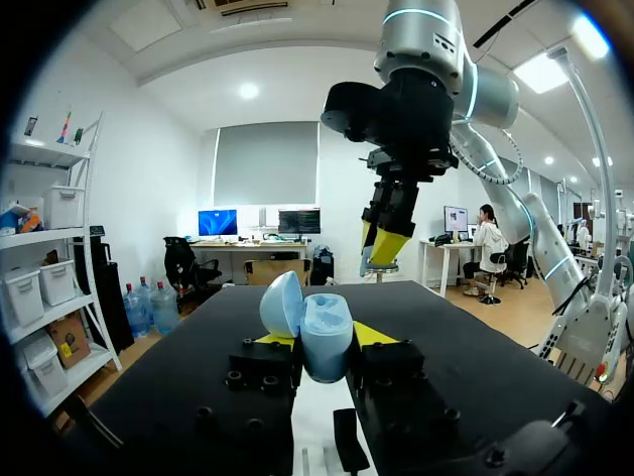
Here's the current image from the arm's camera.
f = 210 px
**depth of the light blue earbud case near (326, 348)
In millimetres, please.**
85 millimetres

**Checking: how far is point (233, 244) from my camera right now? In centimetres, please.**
226.1 centimetres

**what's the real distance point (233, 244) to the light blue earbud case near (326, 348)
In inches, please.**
93.4 inches

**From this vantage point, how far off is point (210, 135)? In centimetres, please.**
271.6 centimetres

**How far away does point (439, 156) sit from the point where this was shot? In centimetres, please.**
14.8 centimetres

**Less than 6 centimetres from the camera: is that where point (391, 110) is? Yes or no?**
no

